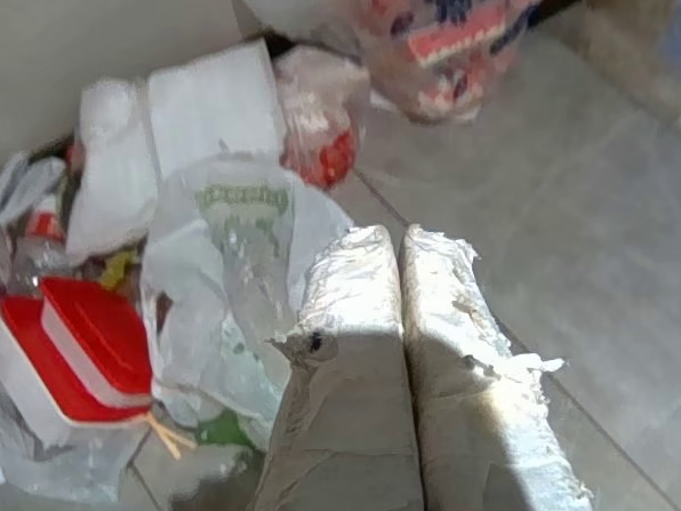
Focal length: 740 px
How much distance separates the camera from the trash bag near (x=225, y=281) in metres? Tell me briefly. That's 0.586 meters.
what's the real distance the spot at (x=536, y=302) to the trash bag near (x=225, y=281)
Give it in metres. Tell me briefly. About 0.408 meters, straight-line.
how far apart the spot at (x=461, y=45) and the spot at (x=214, y=281)
Give it in metres. Tell me briefly. I'd say 0.482 meters.
Depth estimate for the spot at (x=190, y=88), please. Give it in metres. Tell me briefly. Somewhere near 0.827 meters.
How far is the spot at (x=461, y=45) from me, looking through this camera in metres? Tell me briefly. About 0.900 meters.
Report the depth value at the spot at (x=30, y=359). Give it in metres. Tell me briefly. Maybe 0.712 meters.
